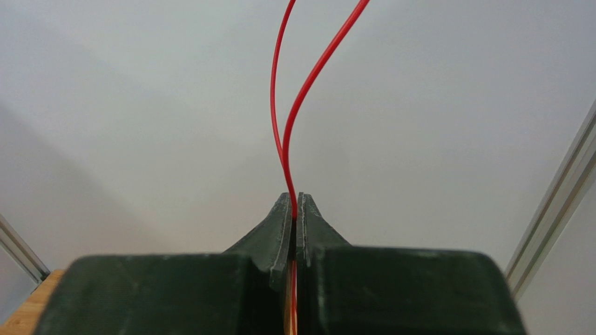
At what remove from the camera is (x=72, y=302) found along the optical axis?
1.23 inches

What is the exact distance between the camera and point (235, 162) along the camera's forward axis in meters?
0.544

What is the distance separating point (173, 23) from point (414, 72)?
0.345 metres

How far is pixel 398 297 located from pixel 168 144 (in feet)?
1.870

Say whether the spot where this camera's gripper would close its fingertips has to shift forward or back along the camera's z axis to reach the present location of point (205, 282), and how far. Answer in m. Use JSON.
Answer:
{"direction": "back", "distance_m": 0.117}

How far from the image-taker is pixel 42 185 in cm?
66.6

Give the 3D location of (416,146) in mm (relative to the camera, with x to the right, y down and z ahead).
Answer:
(191, -31, 468)

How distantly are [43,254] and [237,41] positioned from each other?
860 mm

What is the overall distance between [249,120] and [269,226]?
0.409 meters

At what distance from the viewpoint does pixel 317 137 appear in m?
0.489

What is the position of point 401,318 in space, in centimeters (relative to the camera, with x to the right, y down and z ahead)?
(1.1, 1.5, 3.0)

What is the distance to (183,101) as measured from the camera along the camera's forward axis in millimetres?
493

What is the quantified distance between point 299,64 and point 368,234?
0.352 metres

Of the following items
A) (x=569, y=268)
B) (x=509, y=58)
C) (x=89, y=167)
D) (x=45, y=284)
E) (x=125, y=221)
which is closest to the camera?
(x=509, y=58)

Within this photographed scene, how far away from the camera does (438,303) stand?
1.20 inches

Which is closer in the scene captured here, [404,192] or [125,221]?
[404,192]

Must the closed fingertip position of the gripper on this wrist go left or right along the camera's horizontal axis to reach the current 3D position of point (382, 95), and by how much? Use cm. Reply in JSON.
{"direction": "right", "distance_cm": 12.8}

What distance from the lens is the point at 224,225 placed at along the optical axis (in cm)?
64.5

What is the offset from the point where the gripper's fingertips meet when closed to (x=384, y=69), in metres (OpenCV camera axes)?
(0.126, -0.151, 0.263)

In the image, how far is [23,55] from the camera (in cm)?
49.2

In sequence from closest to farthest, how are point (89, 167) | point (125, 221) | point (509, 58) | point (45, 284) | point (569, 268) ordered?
point (509, 58)
point (569, 268)
point (89, 167)
point (125, 221)
point (45, 284)

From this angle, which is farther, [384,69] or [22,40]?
[22,40]

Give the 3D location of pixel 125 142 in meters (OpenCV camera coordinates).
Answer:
(-0.316, -0.045, 0.559)

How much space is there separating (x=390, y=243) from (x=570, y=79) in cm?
37.8

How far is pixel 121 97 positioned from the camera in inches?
19.95

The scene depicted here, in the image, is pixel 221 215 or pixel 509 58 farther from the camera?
pixel 221 215

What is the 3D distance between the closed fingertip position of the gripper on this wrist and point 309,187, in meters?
0.400
